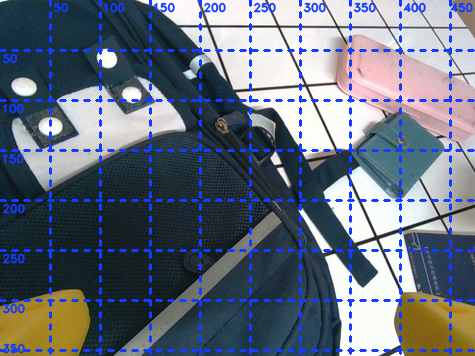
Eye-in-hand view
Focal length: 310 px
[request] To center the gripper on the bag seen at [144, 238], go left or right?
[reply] Left
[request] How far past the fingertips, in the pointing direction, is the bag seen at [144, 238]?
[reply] About 3.5 in
